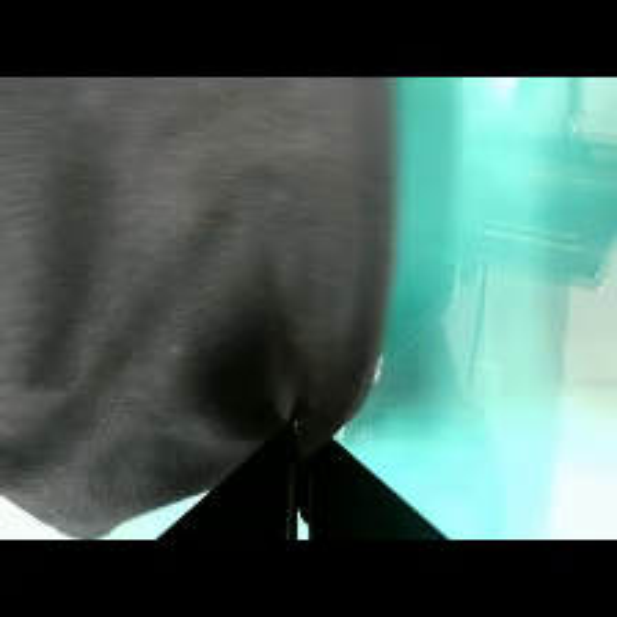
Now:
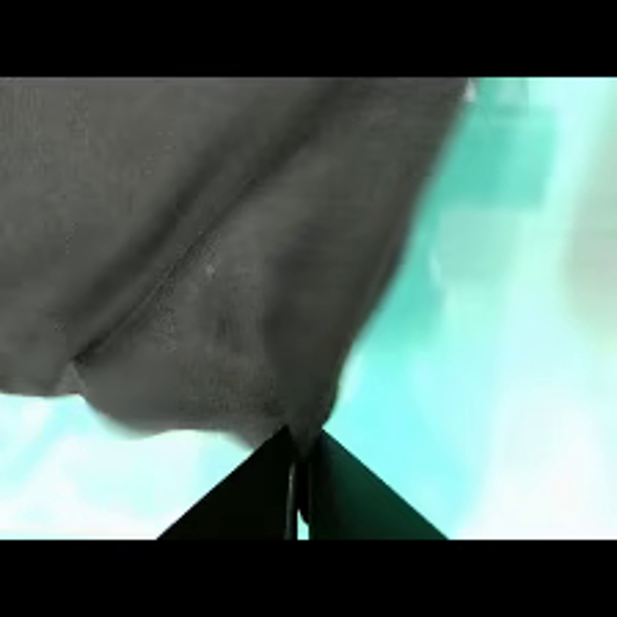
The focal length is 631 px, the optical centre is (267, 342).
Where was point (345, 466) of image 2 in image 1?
on the gripper
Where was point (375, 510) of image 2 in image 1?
on the gripper
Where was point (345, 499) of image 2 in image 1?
on the gripper
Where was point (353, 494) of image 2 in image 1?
on the gripper
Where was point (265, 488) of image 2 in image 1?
on the gripper
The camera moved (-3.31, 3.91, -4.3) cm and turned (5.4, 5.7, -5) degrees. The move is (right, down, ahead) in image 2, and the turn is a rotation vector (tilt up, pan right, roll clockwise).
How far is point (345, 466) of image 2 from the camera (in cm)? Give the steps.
In image 1: it moves with the camera, so can't triangulate
Depth by eye: about 13.6 cm
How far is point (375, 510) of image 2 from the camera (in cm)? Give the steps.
In image 1: it moves with the camera, so can't triangulate
Depth by eye: about 11.4 cm
